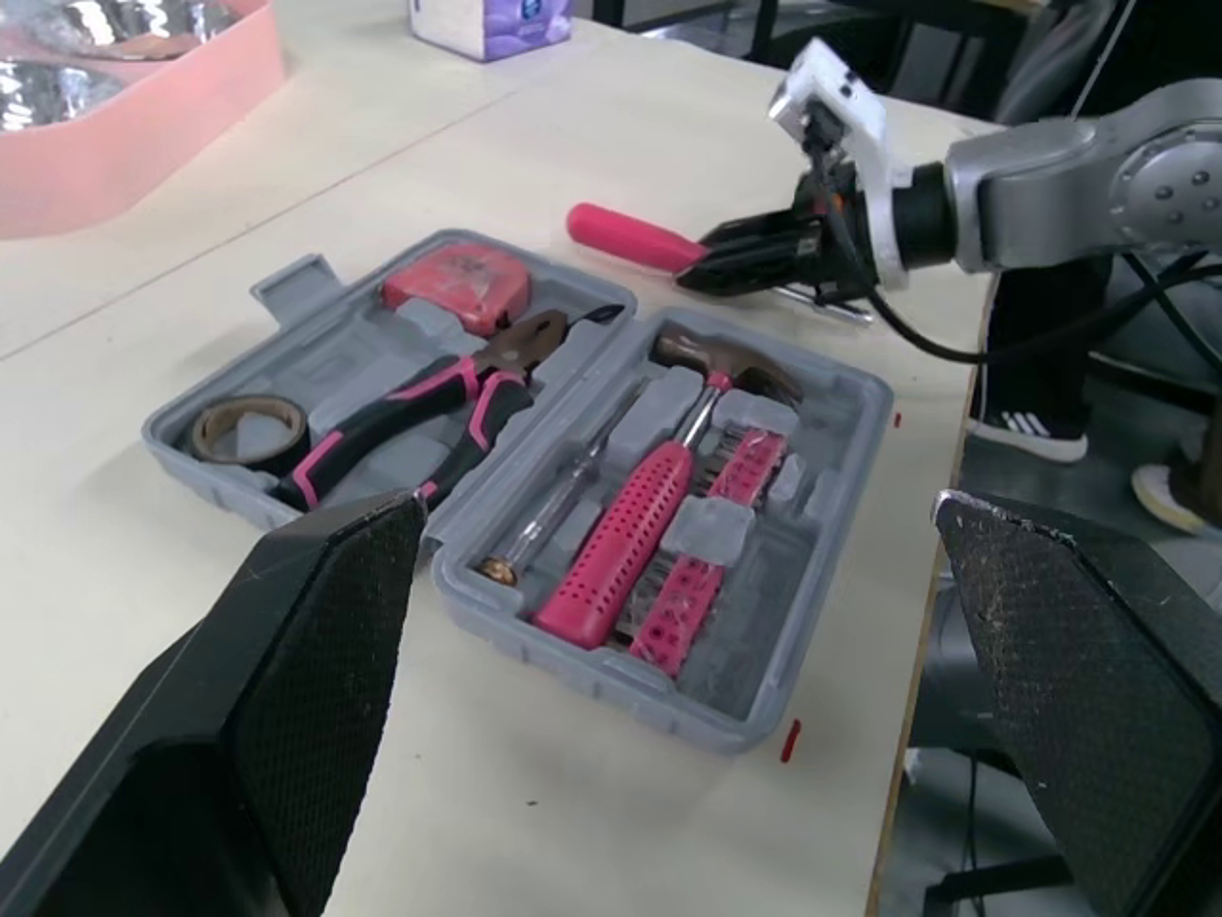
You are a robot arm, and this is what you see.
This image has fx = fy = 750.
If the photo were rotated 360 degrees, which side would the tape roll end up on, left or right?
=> left
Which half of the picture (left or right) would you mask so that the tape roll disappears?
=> left
